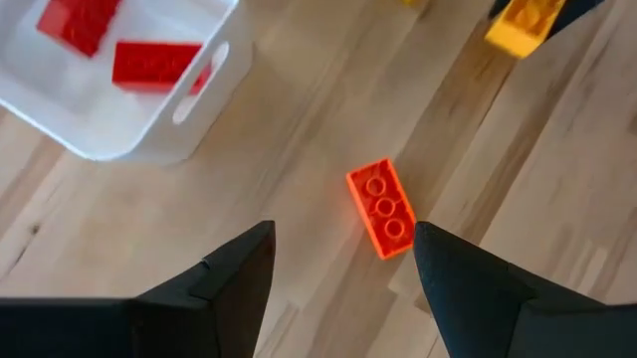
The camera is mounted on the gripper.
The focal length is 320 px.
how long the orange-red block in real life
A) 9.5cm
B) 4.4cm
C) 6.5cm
C
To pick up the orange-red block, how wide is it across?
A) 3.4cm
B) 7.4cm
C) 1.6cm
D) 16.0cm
A
